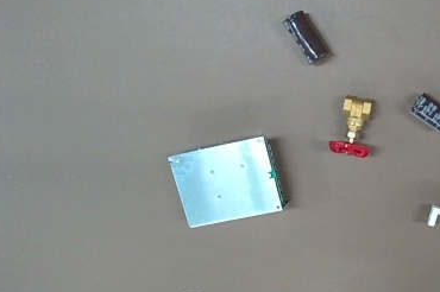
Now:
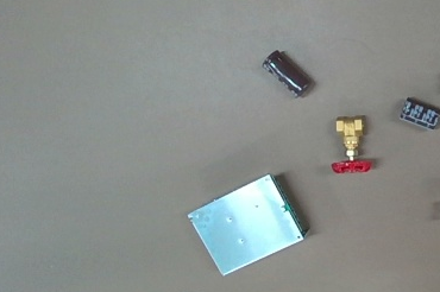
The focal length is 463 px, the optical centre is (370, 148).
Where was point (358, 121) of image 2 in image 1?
[367, 104]
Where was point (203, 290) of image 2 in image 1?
[166, 237]
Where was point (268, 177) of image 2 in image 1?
[260, 139]
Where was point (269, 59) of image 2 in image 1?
[291, 18]
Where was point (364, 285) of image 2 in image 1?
[331, 270]
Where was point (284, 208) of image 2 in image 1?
[270, 174]
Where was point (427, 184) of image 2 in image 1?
[420, 184]
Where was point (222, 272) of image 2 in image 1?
[190, 224]
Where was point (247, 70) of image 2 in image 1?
[266, 23]
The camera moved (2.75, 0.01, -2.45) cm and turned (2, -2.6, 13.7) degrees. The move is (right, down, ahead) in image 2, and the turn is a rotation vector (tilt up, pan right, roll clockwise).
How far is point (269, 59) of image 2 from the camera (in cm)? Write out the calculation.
Same point in image 1: (291, 18)
Lens distortion: small
With the camera's turn undone = (291, 18) rotated by (-2, 2.6, -13.7) degrees = (287, 56)
Parallax in x = 287 − 269 = 18 px
Pixels from centre = 287 − 370 = -83 px
Depth = (focal length × move right − pixels from centre × move ahead) / parallax = (463 × 2.75 − (-83) × (-2.45)) / 18 = (1273.25 − 203.35) / 18 = 1069.9 / 18 = 59.4 cm
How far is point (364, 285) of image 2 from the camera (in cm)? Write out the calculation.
Same point in image 1: (331, 270)
Lens distortion: small
With the camera's turn undone = (331, 270) rotated by (-2, 2.6, -13.7) degrees = (384, 290)
Parallax in x = 384 − 364 = 20 px
Pixels from centre = 384 − 370 = 14 px
Depth = (focal length × move right − pixels from centre × move ahead) / parallax = (463 × 2.75 − 14 × (-2.45)) / 20 = (1273.25 − (-34.3)) / 20 = 1307.55 / 20 = 65.4 cm
